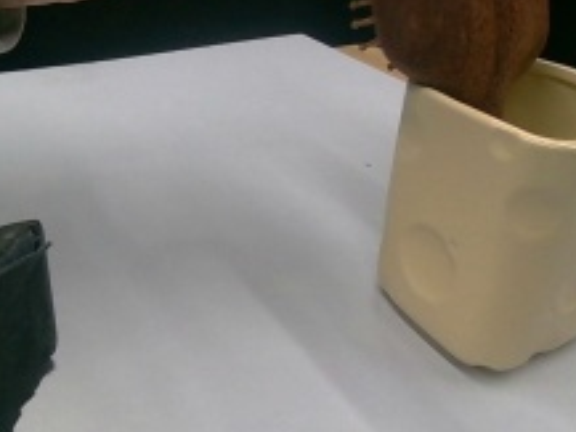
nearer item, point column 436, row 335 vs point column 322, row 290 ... Point column 436, row 335.
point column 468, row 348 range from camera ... 23.4 centimetres.
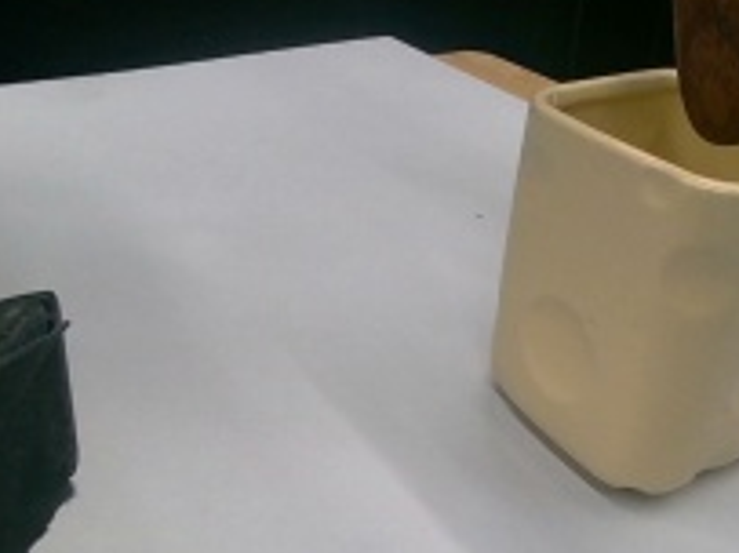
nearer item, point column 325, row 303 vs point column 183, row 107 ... Point column 325, row 303.
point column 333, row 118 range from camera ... 50.9 centimetres.
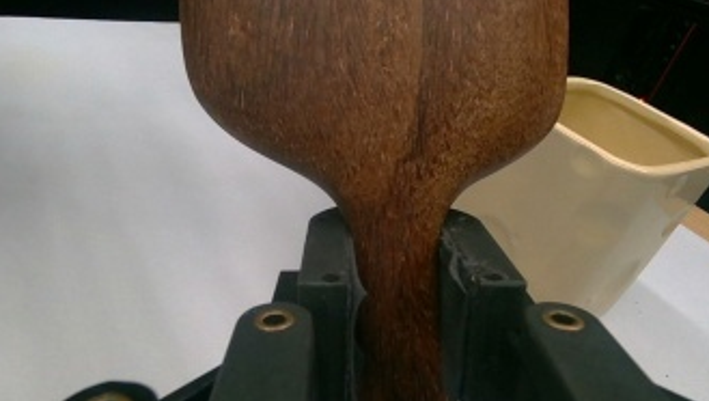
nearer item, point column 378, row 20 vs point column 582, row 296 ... Point column 378, row 20.
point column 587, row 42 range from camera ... 151.4 centimetres.
